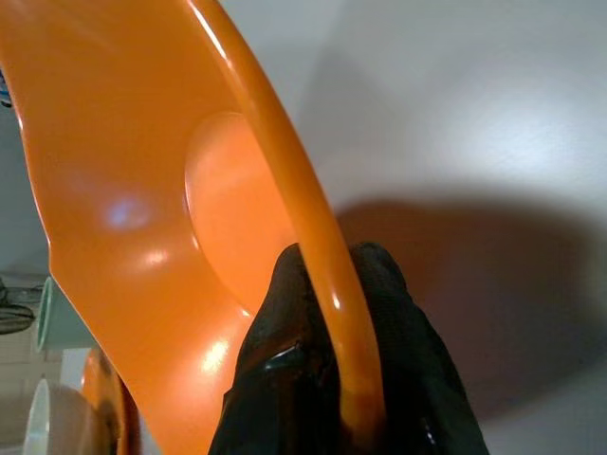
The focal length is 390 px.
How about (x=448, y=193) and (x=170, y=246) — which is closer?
(x=448, y=193)

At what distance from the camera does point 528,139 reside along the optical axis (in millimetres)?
102

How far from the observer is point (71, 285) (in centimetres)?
18.8

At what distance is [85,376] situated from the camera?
46.7 cm

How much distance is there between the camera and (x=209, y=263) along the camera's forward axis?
7.57 inches

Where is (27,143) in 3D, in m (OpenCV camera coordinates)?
(-0.117, -0.034, 0.164)

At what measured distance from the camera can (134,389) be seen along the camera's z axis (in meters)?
0.181

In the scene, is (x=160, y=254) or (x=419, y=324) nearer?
(x=419, y=324)

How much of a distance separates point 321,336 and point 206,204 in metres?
0.124

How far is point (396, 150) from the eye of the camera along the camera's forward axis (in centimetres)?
14.0

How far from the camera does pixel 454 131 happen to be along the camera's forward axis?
0.120m

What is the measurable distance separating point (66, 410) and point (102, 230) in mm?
312

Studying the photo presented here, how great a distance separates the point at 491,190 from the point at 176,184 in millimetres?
133

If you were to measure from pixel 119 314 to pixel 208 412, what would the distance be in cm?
6.5

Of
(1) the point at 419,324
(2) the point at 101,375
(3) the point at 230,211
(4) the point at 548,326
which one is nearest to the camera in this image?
(1) the point at 419,324

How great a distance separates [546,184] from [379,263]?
0.056m

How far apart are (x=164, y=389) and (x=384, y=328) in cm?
15.5

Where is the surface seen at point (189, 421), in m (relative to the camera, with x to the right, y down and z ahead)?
(-0.051, 0.090, 0.173)

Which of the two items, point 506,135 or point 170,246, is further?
point 170,246

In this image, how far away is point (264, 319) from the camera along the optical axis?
2.60 inches

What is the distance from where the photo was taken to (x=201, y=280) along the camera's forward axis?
19.2 centimetres

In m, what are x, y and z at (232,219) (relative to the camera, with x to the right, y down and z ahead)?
(-0.030, -0.001, 0.163)

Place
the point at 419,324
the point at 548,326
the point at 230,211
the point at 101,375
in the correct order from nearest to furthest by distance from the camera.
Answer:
the point at 419,324
the point at 548,326
the point at 230,211
the point at 101,375
